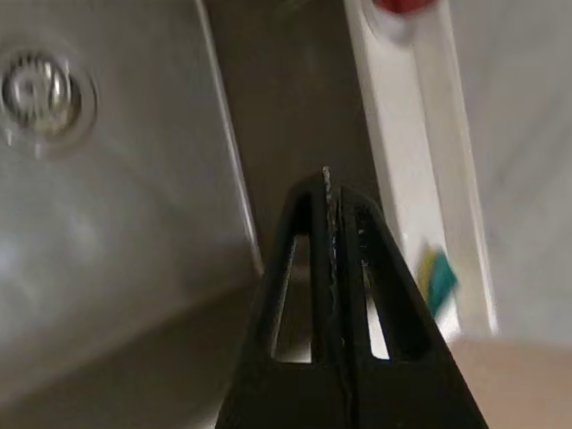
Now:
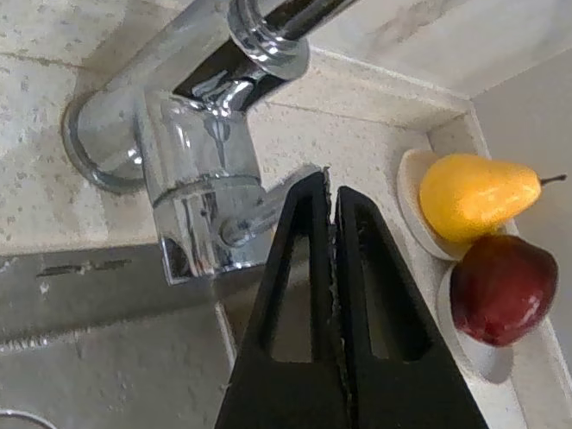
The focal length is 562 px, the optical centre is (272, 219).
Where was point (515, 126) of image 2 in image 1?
out of view
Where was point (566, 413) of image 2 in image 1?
[445, 79]
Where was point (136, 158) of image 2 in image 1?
out of view
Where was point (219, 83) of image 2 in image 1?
out of view
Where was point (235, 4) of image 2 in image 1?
out of view
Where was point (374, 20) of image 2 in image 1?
out of view
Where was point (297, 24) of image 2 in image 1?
out of view
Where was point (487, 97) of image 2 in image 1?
out of view
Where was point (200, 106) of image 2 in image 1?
out of view
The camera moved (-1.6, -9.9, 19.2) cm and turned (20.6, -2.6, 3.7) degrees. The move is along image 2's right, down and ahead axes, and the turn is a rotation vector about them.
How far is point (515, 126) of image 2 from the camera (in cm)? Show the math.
Same point in image 1: out of view, so can't triangulate
Estimated depth ≈ 50.0 cm
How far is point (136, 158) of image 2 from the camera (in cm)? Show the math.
Same point in image 1: out of view, so can't triangulate
Estimated depth ≈ 24.8 cm
